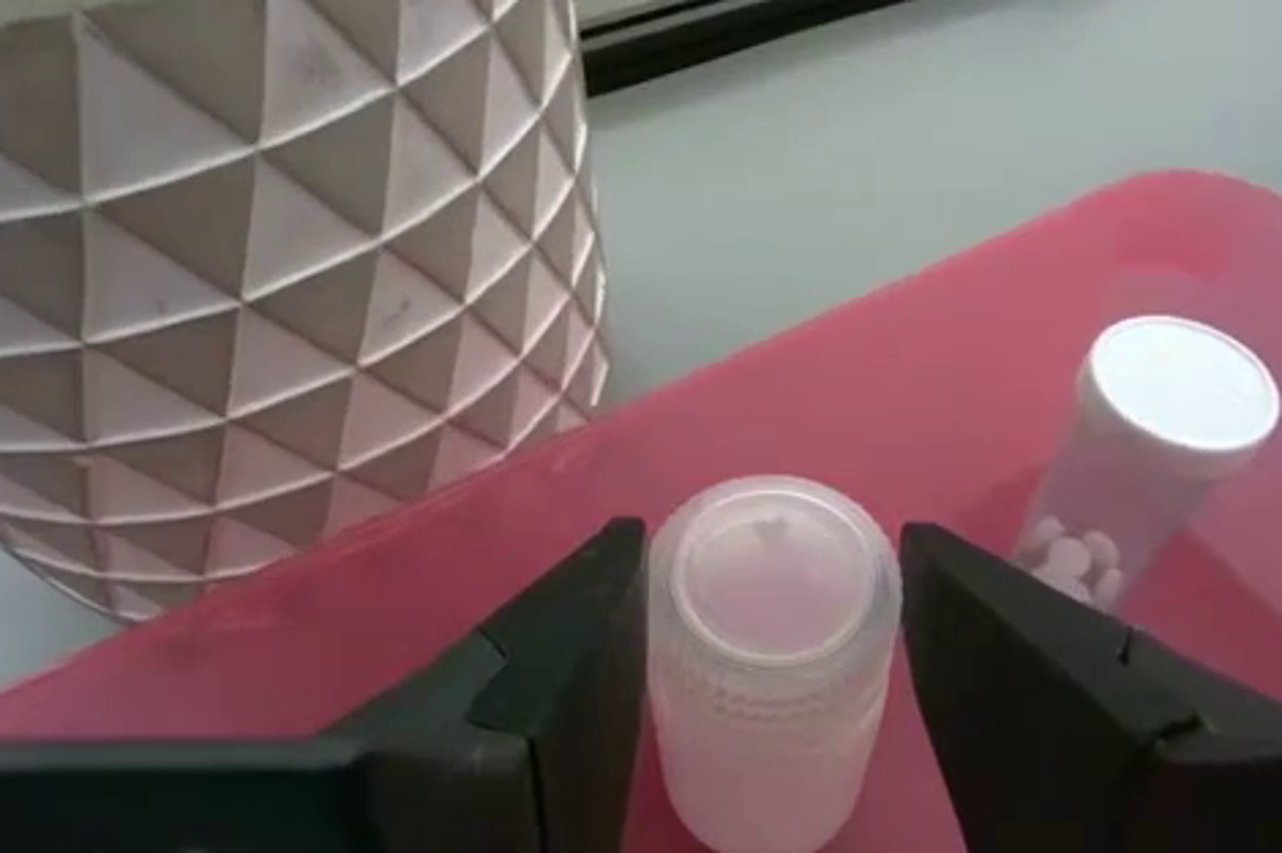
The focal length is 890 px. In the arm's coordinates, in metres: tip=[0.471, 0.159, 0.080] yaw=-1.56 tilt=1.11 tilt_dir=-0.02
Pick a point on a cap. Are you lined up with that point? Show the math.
Cap: at (773, 573)
Spot straight below the gripper: (779, 557)
Error right in the picture ≈ 0.000 m
Error up in the picture ≈ -0.002 m
Picture right, in the arm's axes = (cos(yaw), sin(yaw)) = (cos(-1.56), sin(-1.56)) = (0.011, -1.000)
Picture up, in the arm's axes = (-sin(yaw), cos(yaw)) = (1.000, 0.011)
Move = error right × picture right + error up × picture up = 0.000 × (0.011, -1.000) + (-0.002) × (1.000, 0.011) = (-0.002, 0.000) m
New position = tip + move = (0.471, 0.159) + (-0.002, 0.000) = (0.469, 0.159) m
Distance to move = √((-0.002)² + 0.000²) = 0.002 m
Lined up (within 0.02 m)? 0.002 < 0.02, so yes
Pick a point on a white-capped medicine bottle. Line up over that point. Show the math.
White-capped medicine bottle: at (767, 674)
Spot straight below the gripper: (779, 557)
Error right in the picture ≈ -0.001 m
Error up in the picture ≈ -0.014 m
Picture right, in the arm's axes = (cos(yaw), sin(yaw)) = (cos(-1.56), sin(-1.56)) = (0.011, -1.000)
Picture up, in the arm's axes = (-sin(yaw), cos(yaw)) = (1.000, 0.011)
Move = error right × picture right + error up × picture up = -0.001 × (0.011, -1.000) + (-0.014) × (1.000, 0.011) = (-0.014, 0.001) m
New position = tip + move = (0.471, 0.159) + (-0.014, 0.001) = (0.457, 0.160) m
Distance to move = √((-0.014)² + 0.001²) = 0.014 m
Lined up already (within 0.02 m)? 0.014 < 0.02, so yes
